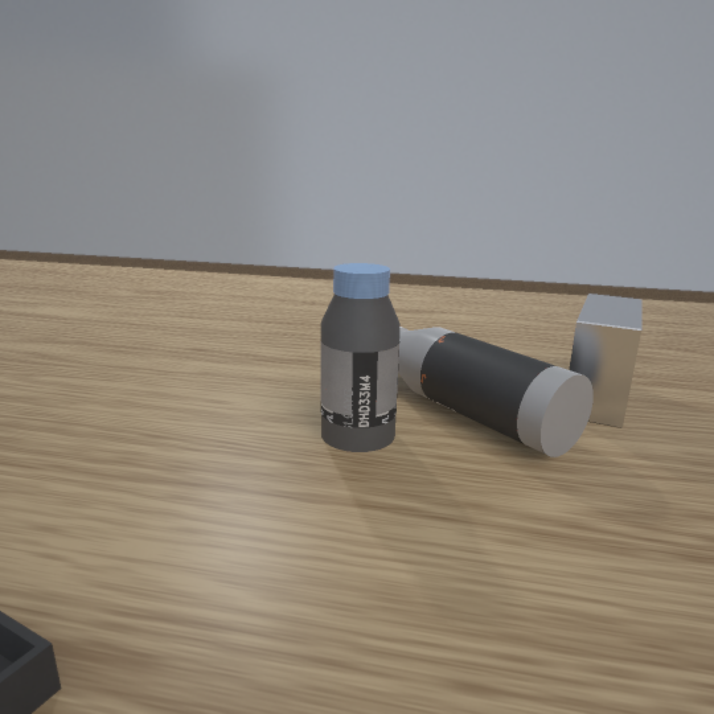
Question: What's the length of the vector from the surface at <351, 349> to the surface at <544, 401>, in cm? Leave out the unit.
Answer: 10

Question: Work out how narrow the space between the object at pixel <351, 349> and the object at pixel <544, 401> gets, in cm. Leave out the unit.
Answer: 3

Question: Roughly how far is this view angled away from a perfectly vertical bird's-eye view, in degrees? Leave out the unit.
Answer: 70

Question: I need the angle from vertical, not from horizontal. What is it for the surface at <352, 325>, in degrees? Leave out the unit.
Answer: 24

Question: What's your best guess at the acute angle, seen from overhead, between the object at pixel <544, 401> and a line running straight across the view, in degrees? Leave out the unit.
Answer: 53

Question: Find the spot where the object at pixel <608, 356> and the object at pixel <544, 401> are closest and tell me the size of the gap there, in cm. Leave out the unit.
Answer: 2

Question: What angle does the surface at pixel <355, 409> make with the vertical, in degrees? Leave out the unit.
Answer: 0

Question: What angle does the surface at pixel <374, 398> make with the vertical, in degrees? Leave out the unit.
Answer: 0

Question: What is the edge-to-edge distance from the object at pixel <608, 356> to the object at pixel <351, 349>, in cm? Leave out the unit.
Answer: 11

